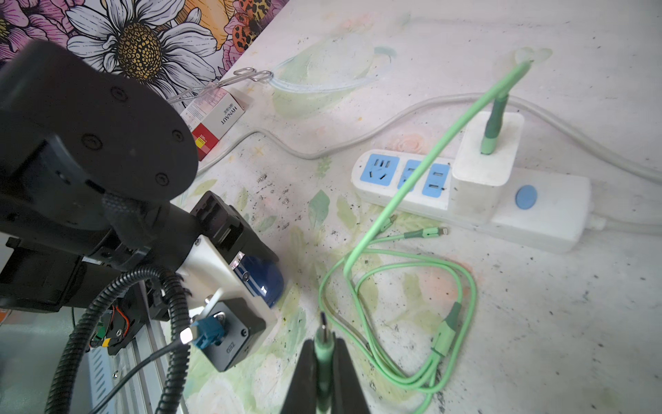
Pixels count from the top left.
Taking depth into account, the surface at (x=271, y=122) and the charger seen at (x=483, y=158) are 357 mm apart.
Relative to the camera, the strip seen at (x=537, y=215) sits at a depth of 173 mm.
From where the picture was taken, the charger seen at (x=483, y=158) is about 151 mm away.
